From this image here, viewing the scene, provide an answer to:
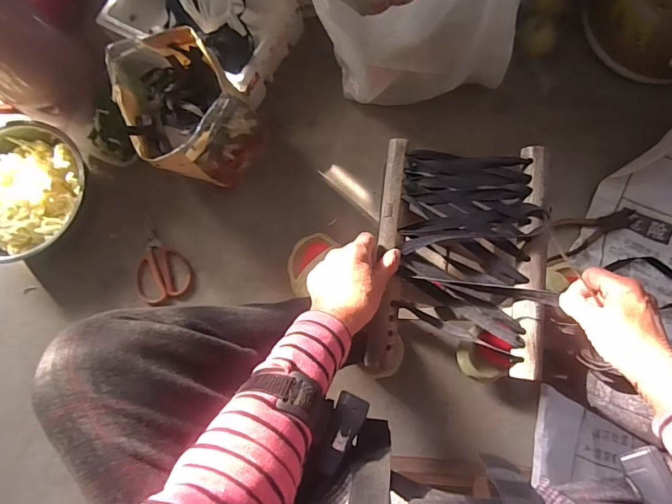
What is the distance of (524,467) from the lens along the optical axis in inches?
26.01

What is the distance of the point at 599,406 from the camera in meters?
0.482

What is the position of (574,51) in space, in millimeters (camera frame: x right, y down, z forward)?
(445, -375, 790)

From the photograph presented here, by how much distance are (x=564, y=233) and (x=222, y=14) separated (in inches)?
27.22

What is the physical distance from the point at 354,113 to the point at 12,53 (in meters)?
0.525

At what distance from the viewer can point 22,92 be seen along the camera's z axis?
0.802m

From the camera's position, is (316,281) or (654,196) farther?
(654,196)

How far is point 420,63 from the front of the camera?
69.5cm

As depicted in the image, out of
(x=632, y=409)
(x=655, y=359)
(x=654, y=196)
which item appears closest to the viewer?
(x=655, y=359)

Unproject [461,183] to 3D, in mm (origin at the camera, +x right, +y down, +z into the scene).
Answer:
(150, -82, 517)

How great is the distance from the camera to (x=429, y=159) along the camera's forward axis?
0.533 meters

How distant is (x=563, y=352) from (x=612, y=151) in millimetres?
426

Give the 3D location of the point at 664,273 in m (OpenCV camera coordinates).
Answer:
(0.561, 0.037, 0.712)

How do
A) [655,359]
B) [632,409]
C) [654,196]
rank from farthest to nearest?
[654,196]
[632,409]
[655,359]

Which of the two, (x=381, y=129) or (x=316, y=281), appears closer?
(x=316, y=281)

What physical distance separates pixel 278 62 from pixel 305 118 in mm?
117

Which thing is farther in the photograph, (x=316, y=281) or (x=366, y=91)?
(x=366, y=91)

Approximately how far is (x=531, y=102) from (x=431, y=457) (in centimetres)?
64.9

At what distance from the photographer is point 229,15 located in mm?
737

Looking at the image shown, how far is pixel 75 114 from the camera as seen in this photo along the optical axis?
0.816 m

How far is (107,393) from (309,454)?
166 mm

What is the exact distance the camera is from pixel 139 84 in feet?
2.333

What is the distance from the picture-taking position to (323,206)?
0.814m
